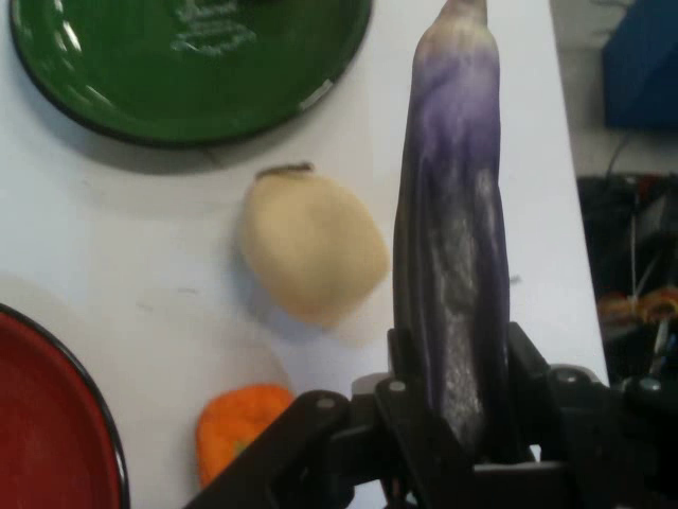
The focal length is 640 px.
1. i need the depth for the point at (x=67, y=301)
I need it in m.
Its depth is about 0.365 metres.
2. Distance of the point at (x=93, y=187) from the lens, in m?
0.387 metres or so.
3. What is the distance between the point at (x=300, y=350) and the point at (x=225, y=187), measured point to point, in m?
Around 0.110 metres, point to point.
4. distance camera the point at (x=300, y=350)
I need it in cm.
Maybe 36.1 centimetres.
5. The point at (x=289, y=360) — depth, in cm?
That's 35.9 centimetres.
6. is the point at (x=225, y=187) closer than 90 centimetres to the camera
Yes.
